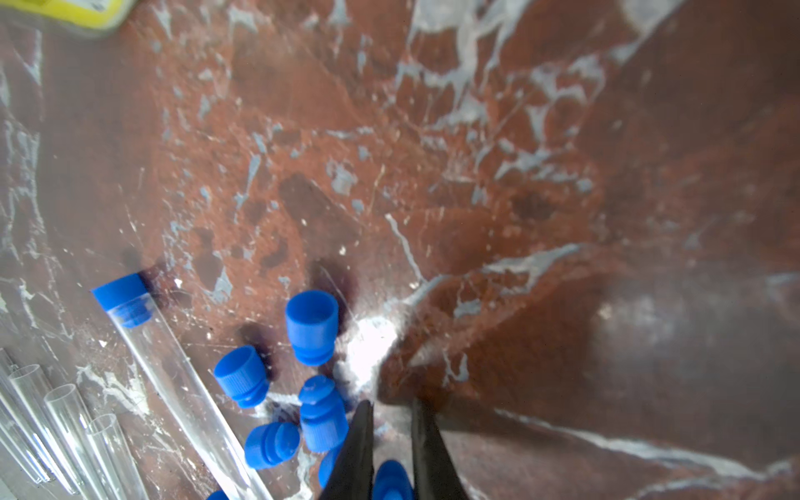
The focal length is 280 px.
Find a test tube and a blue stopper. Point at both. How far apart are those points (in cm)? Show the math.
Test tube: pixel (123, 297), depth ≈ 12.0 cm
Blue stopper: pixel (312, 308), depth ≈ 8.5 cm
Difference across the image ≈ 9.0 cm
Depth difference = 12.0 - 8.5 = 3.5 cm
Total distance = √(difference across the image² + depth difference²) = √(9.0² + 3.5²) = 9.7 cm
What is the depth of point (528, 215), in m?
0.065
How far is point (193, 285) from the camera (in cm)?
11.7
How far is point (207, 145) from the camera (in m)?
0.091
